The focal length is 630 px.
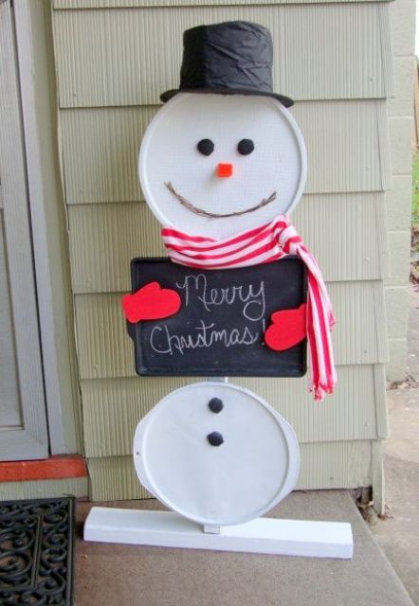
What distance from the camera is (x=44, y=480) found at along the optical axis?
2.08 meters

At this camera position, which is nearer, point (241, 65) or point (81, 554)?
point (241, 65)

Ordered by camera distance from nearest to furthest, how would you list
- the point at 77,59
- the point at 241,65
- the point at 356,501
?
the point at 241,65 < the point at 77,59 < the point at 356,501

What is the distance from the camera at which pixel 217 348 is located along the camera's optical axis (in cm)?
169

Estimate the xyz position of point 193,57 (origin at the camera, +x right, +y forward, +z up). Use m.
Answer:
(-0.04, 1.53, 0.59)

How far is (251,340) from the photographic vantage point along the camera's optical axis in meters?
1.68

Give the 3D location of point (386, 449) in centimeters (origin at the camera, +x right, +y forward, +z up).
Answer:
(71, 254, -59)

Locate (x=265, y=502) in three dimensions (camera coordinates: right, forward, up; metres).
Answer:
(0.16, 1.76, -0.55)

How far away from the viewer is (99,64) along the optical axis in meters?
1.83

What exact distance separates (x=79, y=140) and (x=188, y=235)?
1.68 ft

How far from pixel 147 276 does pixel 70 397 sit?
618mm

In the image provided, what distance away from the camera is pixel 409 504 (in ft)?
7.20

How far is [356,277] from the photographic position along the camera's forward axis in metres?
1.97

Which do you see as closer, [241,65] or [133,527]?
[241,65]

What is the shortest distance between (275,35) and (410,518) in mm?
1601

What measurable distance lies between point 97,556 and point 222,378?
64cm

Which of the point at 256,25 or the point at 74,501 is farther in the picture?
the point at 74,501

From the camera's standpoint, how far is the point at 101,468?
81.7 inches

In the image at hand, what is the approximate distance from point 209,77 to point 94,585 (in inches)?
53.2

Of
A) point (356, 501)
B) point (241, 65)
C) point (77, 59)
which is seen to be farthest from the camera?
point (356, 501)

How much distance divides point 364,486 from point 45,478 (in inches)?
41.9

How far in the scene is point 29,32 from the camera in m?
1.83

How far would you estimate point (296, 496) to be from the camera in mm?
2109
